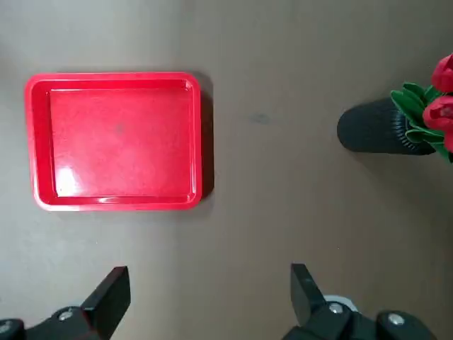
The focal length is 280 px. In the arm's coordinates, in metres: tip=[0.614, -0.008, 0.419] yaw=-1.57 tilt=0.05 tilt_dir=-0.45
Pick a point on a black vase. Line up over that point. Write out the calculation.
Black vase: pixel (375, 127)
Spot straight below the gripper: (219, 183)
Gap right in the picture ≈ 0.245 m
Gap up in the picture ≈ 0.102 m
Picture right, in the arm's axes = (cos(yaw), sin(yaw)) = (cos(-1.57), sin(-1.57)) = (0.001, -1.000)
Picture up, in the arm's axes = (-sin(yaw), cos(yaw)) = (1.000, 0.001)
Move = gap right * picture right + gap up * picture up = 0.245 * (0.001, -1.000) + 0.102 * (1.000, 0.001) = (0.102, -0.245) m
Target = tip + move = (0.614, -0.008) + (0.102, -0.245) = (0.716, -0.253) m
Distance to move = sqrt(0.102^2 + (-0.245)^2) = 0.265 m
Lined up already (within 0.02 m)? 0.265 >= 0.02, so no
